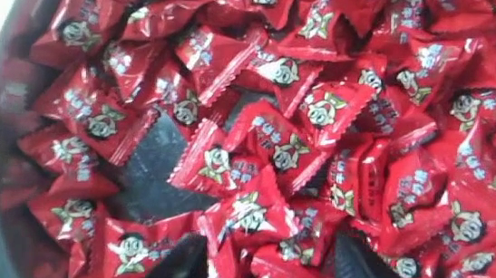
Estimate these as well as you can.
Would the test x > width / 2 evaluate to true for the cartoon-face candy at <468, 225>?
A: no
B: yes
B
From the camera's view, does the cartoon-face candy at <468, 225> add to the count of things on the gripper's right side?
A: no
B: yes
B
